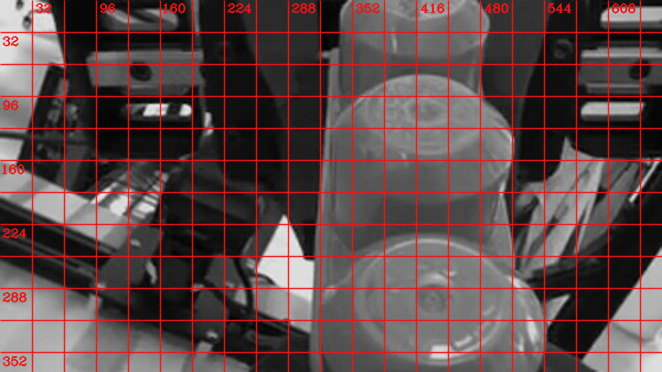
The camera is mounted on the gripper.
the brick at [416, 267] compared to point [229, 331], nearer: The brick at [416, 267].
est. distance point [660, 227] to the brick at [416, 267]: 0.573 metres.
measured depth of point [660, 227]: 0.579 metres.
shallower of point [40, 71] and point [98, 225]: Point [98, 225].
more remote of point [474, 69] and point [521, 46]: Point [521, 46].
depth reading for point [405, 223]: 0.097 metres.
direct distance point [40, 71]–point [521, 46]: 4.018 metres.
